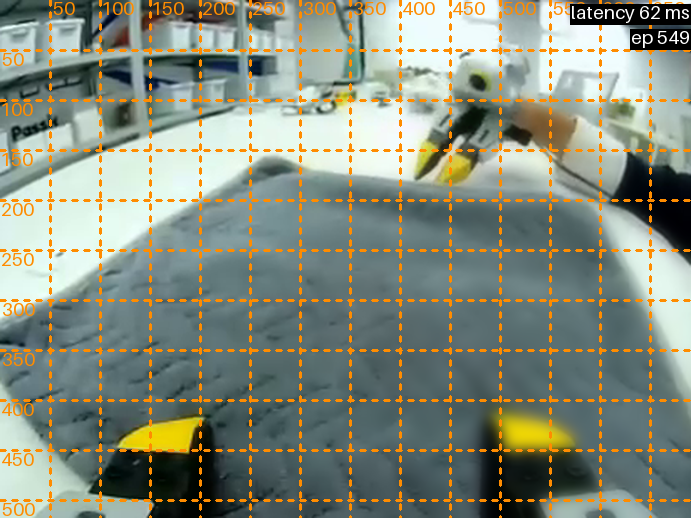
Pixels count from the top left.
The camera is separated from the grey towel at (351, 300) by 0.20 m.
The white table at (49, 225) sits 0.33 m from the camera.
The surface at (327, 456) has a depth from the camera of 0.11 m.
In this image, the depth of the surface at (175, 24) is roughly 2.17 m.
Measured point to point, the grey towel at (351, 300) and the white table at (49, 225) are 0.40 m apart.
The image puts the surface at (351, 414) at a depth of 0.13 m.
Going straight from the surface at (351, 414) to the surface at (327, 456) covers 0.02 m.
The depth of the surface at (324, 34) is 5.01 m.
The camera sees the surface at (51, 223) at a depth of 0.33 m.
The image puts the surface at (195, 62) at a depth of 3.16 m.
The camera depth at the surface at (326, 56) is 5.14 m.
